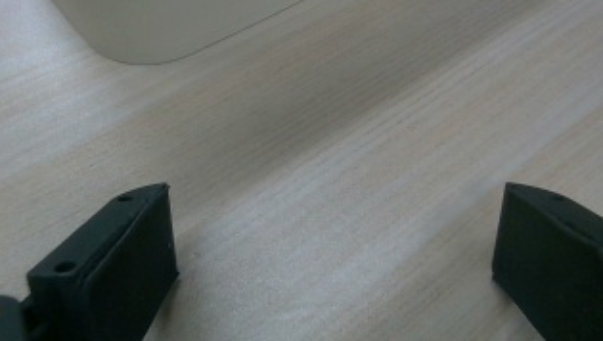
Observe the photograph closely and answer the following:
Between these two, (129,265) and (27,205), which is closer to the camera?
(129,265)

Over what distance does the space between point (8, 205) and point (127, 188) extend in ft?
0.103

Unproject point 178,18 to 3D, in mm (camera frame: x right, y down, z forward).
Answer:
(-37, -46, 126)

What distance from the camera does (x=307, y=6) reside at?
153 millimetres

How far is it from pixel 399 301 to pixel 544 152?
0.215ft

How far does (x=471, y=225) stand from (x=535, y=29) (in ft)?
0.279

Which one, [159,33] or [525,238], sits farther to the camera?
[159,33]

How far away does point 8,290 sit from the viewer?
99mm

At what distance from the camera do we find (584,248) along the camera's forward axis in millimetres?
66

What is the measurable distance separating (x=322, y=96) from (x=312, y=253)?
5.2 centimetres

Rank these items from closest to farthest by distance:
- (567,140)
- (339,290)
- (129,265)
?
(129,265), (339,290), (567,140)

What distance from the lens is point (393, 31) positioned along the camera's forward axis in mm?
147

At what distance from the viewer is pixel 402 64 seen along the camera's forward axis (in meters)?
0.139

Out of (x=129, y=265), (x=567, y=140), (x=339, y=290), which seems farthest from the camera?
(x=567, y=140)

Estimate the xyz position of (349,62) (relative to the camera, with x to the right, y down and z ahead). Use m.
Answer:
(0.016, -0.036, 0.139)

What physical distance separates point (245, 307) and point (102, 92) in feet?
0.269

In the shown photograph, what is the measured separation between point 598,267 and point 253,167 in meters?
0.082

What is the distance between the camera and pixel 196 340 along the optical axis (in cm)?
9.4

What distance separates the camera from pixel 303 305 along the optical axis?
0.099 m

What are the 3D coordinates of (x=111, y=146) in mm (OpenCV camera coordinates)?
(-55, -7, 121)

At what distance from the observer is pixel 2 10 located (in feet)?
0.488

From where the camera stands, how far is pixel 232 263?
10.4 cm

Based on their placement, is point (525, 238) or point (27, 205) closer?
point (525, 238)
